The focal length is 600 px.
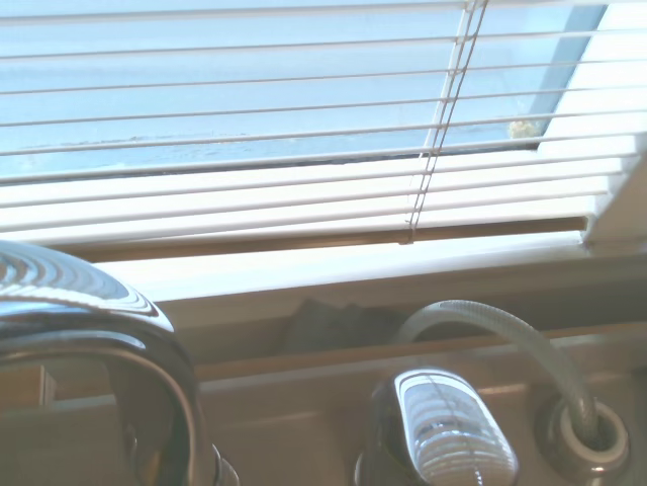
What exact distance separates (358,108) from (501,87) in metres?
0.096

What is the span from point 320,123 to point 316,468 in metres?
0.211

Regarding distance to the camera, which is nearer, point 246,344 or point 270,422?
point 270,422

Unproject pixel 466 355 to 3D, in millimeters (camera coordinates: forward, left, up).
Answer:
(362, -80, -65)

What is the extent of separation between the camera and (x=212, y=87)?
358mm

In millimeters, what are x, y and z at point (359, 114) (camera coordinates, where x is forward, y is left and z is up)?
(394, -18, 85)

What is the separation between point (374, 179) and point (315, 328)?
136 mm

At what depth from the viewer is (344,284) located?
47.0cm

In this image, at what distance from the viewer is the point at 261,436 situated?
328 mm

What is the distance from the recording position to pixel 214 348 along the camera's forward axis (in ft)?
1.624

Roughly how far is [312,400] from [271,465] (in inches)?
1.63

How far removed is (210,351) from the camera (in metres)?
0.495

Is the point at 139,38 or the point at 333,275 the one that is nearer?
the point at 139,38

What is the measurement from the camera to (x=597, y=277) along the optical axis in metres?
0.511

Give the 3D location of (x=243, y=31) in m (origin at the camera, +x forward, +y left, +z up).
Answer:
(0.332, 0.048, 0.117)

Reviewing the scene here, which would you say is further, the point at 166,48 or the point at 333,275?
the point at 333,275

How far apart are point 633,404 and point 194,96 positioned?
313mm

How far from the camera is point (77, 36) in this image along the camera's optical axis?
31.2cm

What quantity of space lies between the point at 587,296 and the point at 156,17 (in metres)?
0.413

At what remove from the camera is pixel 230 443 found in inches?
12.76

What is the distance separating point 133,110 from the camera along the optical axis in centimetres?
36.6
